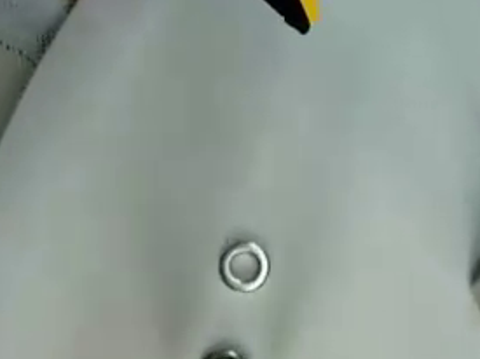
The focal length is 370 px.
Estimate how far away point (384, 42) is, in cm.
16.8
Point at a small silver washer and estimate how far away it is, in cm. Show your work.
Position in the image: (240, 255)
Edges: (244, 241), (244, 291)
Size in pixels = 291 - 241 = 50 px
Physical size ≈ 1.9 cm
Distance = focal length * physical size / size in pixels = 370 * 1.9 / 50 = 14.1 cm
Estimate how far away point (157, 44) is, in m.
0.17
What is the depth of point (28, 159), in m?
0.16
